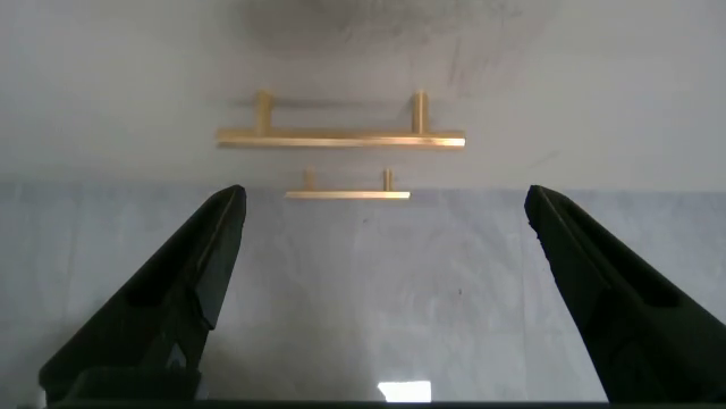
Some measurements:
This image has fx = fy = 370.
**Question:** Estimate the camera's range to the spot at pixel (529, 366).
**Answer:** I'd estimate 593 millimetres.

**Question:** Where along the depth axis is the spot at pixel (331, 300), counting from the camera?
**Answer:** Estimated at 603 millimetres.

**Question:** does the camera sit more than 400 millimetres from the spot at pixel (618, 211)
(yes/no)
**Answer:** Yes

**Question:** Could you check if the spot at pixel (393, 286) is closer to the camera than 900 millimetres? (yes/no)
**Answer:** Yes

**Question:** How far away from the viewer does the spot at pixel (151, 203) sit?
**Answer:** I'd estimate 643 millimetres.

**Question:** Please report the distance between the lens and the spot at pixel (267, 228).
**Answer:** Estimated at 618 millimetres.

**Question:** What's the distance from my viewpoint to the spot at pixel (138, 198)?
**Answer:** About 647 millimetres.

